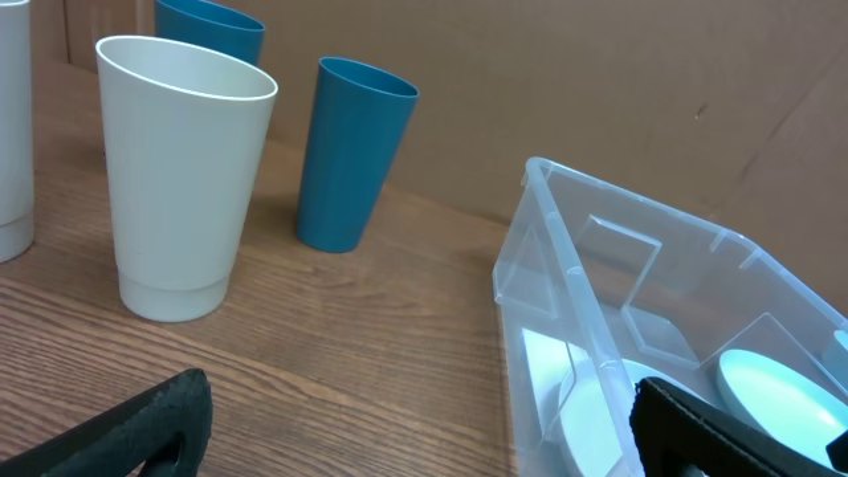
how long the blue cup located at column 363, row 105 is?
0.180 metres.
